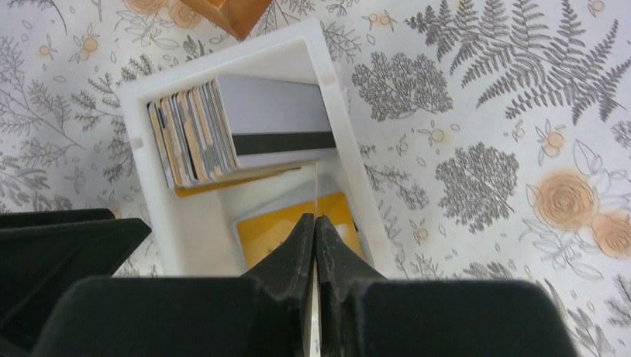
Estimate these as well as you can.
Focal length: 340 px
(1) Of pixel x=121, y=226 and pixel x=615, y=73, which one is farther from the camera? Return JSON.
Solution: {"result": "pixel x=615, y=73"}
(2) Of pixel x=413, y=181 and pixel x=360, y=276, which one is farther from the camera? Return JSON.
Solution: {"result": "pixel x=413, y=181"}
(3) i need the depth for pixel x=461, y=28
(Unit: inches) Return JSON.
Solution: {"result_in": 9.6}
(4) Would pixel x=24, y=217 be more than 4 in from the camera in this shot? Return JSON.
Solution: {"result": true}
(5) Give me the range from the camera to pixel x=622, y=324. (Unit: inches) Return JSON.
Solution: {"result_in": 8.8}
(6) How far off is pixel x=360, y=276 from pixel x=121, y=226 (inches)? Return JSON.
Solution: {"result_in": 6.4}
